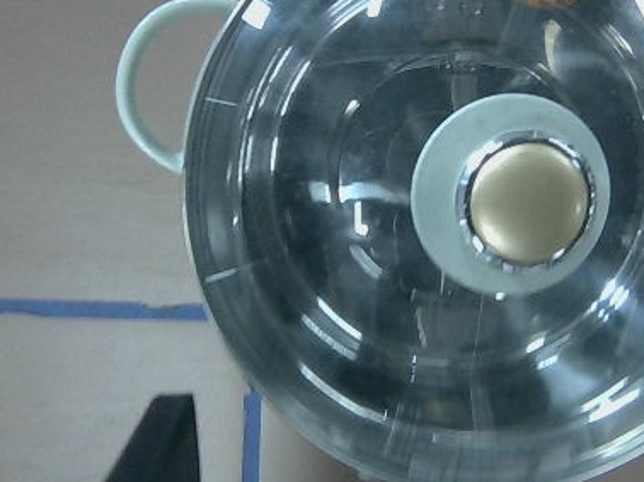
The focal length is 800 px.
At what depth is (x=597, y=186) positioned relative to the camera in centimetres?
24.8

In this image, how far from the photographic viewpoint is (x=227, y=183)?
31.5 centimetres

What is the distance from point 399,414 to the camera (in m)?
0.330

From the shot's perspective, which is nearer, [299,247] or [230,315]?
[230,315]

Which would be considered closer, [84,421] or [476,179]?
[476,179]

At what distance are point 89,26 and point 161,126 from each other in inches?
2.53

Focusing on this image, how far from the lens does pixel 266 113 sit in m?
0.328

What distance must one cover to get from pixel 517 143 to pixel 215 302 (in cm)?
13.4

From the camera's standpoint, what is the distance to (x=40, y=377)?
18.10 inches

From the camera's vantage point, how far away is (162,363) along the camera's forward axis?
0.458 metres

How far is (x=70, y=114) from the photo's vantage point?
0.438m

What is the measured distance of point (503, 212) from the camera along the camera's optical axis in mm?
243

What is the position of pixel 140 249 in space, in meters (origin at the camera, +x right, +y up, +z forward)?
(-0.100, -0.005, 0.448)

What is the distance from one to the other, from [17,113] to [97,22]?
0.214ft

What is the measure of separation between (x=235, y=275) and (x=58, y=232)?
17.1 centimetres

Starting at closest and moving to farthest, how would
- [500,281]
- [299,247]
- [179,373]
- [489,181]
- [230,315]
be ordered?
[489,181]
[500,281]
[230,315]
[299,247]
[179,373]

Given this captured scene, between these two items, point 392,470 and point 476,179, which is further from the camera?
point 392,470

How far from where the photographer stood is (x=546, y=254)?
0.799 feet

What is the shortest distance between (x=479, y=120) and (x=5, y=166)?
28.7cm

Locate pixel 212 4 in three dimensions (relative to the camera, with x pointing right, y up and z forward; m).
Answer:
(-0.042, 0.091, 0.308)

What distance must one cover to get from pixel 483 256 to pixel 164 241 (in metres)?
0.240

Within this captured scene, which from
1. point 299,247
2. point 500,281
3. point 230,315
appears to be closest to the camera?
point 500,281

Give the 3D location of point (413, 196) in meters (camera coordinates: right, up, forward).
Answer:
(0.031, 0.015, 0.274)
